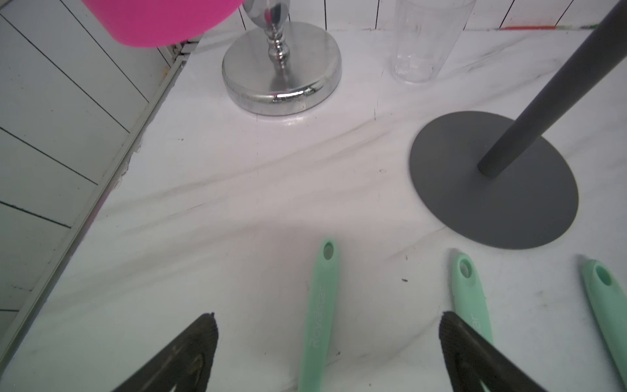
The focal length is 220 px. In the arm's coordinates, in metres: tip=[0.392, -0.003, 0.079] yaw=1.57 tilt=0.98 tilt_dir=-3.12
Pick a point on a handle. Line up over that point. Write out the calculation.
Handle: pixel (318, 321)
Where the gripper would land: (327, 324)
Gap right in the image ≈ -0.006 m
Gap up in the image ≈ 0.001 m
Image right, in the arm's axes = (cos(yaw), sin(yaw)) = (cos(1.57), sin(1.57)) = (0.001, 1.000)
Image up, in the arm's axes = (-sin(yaw), cos(yaw)) = (-1.000, 0.001)
Move = gap right × image right + gap up × image up = -0.006 × (0.001, 1.000) + 0.001 × (-1.000, 0.001) = (-0.001, -0.006) m
Goal = tip + move = (0.392, -0.003) + (-0.001, -0.006) = (0.391, -0.009) m
Distance to move = √((-0.001)² + (-0.006)²) = 0.006 m
Already lined up (within 0.02 m)? 0.006 < 0.02, so yes
